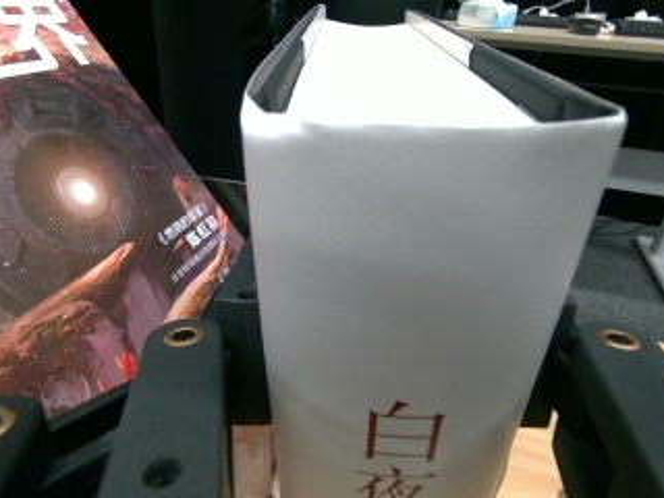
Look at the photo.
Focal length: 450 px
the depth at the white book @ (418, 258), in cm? Looks like 5.4 cm.
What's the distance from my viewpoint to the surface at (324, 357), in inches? Roughly 2.6 in.
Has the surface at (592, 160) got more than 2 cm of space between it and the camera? yep
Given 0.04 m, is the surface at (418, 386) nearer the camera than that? nope
